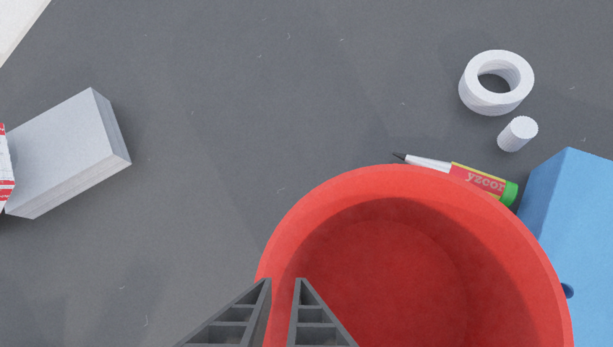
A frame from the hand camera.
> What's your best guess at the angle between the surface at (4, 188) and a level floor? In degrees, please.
89 degrees
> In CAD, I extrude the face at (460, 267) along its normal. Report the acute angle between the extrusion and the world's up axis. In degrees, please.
87 degrees
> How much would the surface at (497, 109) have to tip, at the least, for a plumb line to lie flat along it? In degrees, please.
0 degrees
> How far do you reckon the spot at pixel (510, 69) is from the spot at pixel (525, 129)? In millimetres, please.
62 mm
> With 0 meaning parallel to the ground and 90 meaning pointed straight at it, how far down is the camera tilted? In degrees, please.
69 degrees
